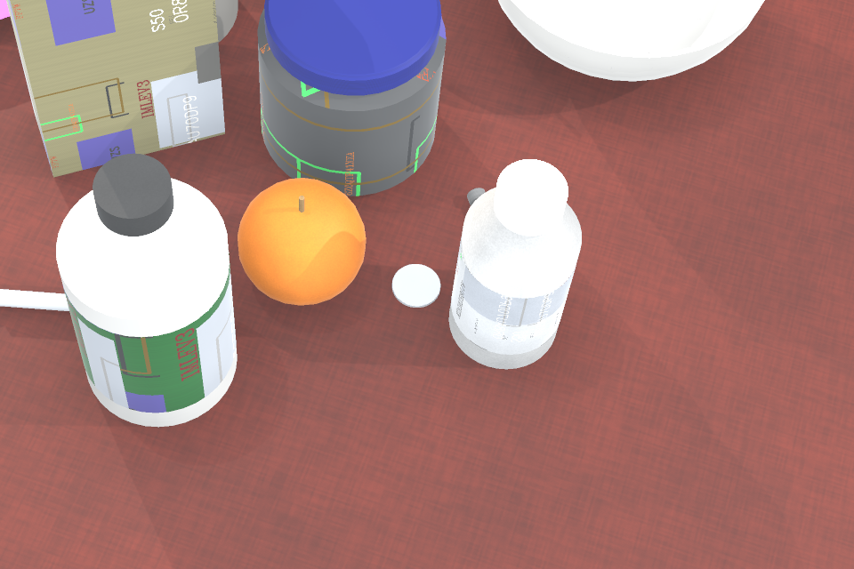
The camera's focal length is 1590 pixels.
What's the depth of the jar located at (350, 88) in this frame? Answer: 0.711 m
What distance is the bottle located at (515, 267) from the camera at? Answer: 0.673 m
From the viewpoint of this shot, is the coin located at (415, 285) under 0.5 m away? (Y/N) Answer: N
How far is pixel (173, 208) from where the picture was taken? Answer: 0.627 m
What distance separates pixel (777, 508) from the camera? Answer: 0.719 m
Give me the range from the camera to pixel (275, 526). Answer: 0.699 m
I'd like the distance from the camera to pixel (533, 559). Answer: 0.699 m
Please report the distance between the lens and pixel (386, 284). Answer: 0.764 m
